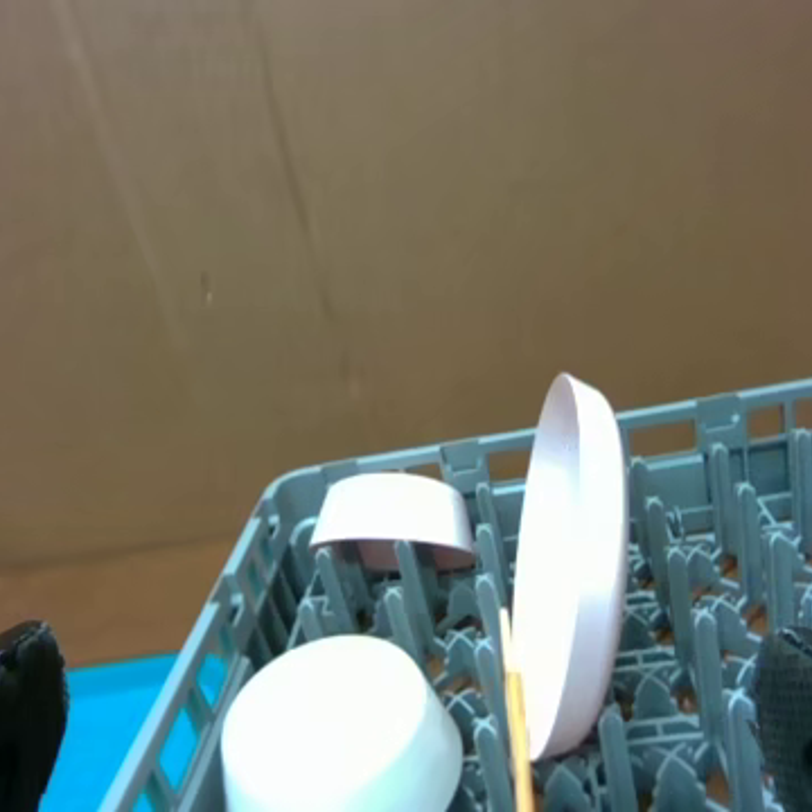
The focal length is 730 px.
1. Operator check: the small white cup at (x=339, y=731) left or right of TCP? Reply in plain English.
In this image, the small white cup at (x=339, y=731) sits on the gripper's left.
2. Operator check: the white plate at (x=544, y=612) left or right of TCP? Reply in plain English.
In this image, the white plate at (x=544, y=612) sits on the gripper's right.
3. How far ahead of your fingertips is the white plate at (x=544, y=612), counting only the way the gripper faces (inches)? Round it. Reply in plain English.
Moving straight along its axis, the tool tip reaches the level of the white plate at (x=544, y=612) after 10 inches.
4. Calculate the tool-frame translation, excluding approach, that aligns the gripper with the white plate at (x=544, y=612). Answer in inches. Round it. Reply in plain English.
To line the gripper up with the white plate at (x=544, y=612) in its own frame, it should move 3 inches to the right and 8 inches down.
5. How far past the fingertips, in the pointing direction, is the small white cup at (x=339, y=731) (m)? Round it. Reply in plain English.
Ignoring sideways offset, the small white cup at (x=339, y=731) is ahead of the fingertips along the gripper's axis by 0.16 meters.
